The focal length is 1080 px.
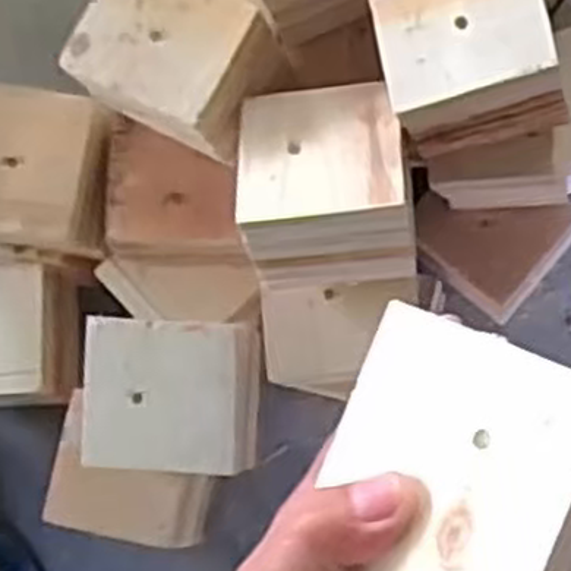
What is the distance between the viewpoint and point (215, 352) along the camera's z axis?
67.5 centimetres

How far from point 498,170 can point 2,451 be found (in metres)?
0.439

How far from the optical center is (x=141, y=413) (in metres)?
0.675

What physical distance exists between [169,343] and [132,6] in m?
0.200

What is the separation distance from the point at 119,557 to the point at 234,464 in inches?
9.02

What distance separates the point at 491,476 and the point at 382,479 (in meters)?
0.035

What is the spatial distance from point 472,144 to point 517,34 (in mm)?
88

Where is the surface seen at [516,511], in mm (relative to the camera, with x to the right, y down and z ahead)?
(68, 67, 313)

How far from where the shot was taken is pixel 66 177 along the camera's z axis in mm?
700

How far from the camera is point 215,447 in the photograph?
66.1 centimetres

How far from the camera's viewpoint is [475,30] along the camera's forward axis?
57.6cm

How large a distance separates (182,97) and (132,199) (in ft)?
0.342

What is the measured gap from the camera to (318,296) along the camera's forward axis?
0.670 meters

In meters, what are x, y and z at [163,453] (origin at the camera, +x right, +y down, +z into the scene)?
(-0.071, 0.100, 0.657)

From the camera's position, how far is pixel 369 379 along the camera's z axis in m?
0.361

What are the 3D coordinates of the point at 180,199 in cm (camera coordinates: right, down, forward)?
(-6.4, -5.4, 69.8)

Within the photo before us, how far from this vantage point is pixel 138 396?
26.81 inches

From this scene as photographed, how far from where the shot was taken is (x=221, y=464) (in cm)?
66.2
